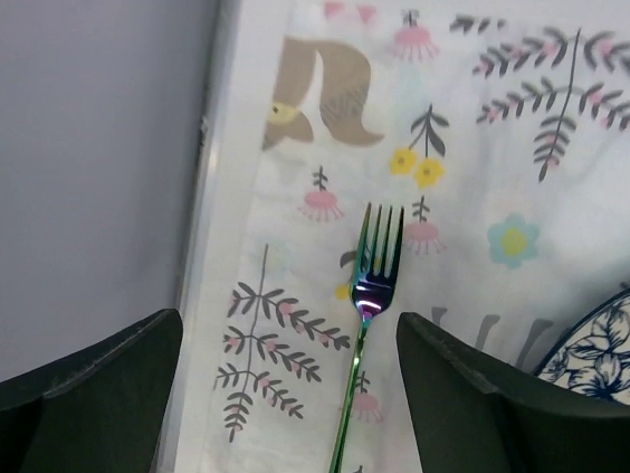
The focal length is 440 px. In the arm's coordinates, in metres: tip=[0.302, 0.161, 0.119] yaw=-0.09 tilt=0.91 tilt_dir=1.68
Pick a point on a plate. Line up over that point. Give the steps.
Plate: pixel (622, 342)
Spot straight below the gripper: (336, 302)
Gap right in the image ≈ 0.134 m
Gap up in the image ≈ -0.015 m
Image right, in the arm's axes = (cos(yaw), sin(yaw)) = (cos(-0.09), sin(-0.09)) = (0.996, -0.090)
Image up, in the arm's axes = (-sin(yaw), cos(yaw)) = (0.090, 0.996)
Move = gap right × image right + gap up × image up = 0.134 × (0.996, -0.090) + (-0.015) × (0.090, 0.996) = (0.132, -0.027) m
Goal = tip + move = (0.302, 0.161) + (0.132, -0.027) = (0.434, 0.134) m
Distance to move = √(0.132² + (-0.027)²) = 0.135 m
Lined up already (within 0.02 m)? 0.135 ≥ 0.02, so no
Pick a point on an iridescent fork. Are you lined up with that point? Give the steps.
Iridescent fork: pixel (371, 275)
Spot straight below the gripper: (336, 302)
Gap right in the image ≈ 0.019 m
Gap up in the image ≈ 0.015 m
Image right, in the arm's axes = (cos(yaw), sin(yaw)) = (cos(-0.09), sin(-0.09)) = (0.996, -0.090)
Image up, in the arm's axes = (-sin(yaw), cos(yaw)) = (0.090, 0.996)
Move = gap right × image right + gap up × image up = 0.019 × (0.996, -0.090) + 0.015 × (0.090, 0.996) = (0.020, 0.013) m
Goal = tip + move = (0.302, 0.161) + (0.020, 0.013) = (0.322, 0.174) m
Distance to move = √(0.020² + 0.013²) = 0.024 m
Lined up (within 0.02 m)? 0.024 ≥ 0.02, so no
